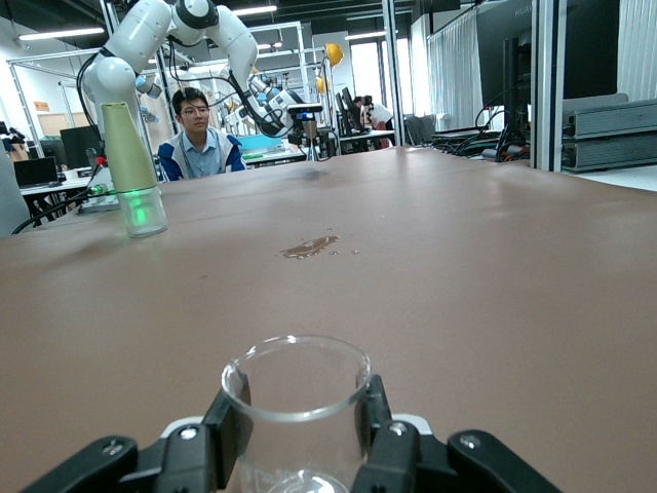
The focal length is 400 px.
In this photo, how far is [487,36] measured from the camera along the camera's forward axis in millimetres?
1334

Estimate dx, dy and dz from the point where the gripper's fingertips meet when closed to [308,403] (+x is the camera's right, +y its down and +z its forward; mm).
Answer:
(2, 3, -3)

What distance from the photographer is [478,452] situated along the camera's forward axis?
102 millimetres

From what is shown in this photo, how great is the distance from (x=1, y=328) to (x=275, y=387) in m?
0.395

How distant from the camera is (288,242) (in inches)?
21.87

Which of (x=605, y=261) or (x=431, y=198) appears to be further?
(x=431, y=198)

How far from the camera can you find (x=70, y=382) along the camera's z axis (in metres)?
0.283

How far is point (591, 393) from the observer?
0.202m

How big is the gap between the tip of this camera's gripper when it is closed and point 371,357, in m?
0.106

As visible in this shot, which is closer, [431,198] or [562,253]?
[562,253]

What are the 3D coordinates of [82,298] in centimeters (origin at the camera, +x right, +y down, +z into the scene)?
(-28.4, 5.7, 45.1)

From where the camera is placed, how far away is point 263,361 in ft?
0.511

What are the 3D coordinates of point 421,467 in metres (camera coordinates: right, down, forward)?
(0.024, 0.058, 0.104)

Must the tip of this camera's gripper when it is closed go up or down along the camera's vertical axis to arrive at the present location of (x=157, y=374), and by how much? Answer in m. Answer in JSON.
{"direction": "down", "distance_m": 0.029}

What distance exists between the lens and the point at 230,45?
1.218 m

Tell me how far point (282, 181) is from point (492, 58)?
2.705 feet

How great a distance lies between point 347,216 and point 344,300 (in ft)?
1.057

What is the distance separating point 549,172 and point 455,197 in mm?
204

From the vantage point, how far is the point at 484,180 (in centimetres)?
79.7

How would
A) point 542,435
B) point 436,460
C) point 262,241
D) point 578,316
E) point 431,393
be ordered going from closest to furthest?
point 436,460 → point 542,435 → point 431,393 → point 578,316 → point 262,241

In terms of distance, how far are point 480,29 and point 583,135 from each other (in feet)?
2.573

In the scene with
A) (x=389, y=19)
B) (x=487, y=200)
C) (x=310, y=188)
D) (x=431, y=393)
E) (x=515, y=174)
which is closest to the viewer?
(x=431, y=393)

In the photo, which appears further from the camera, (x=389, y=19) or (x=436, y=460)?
(x=389, y=19)

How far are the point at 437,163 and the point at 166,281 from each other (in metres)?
0.884

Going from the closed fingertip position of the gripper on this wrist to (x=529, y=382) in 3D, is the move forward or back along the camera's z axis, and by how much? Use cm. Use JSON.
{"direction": "forward", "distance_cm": 5.3}

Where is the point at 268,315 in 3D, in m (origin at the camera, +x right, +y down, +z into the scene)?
(-0.054, 0.058, 0.343)

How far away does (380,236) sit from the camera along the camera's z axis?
0.522 meters
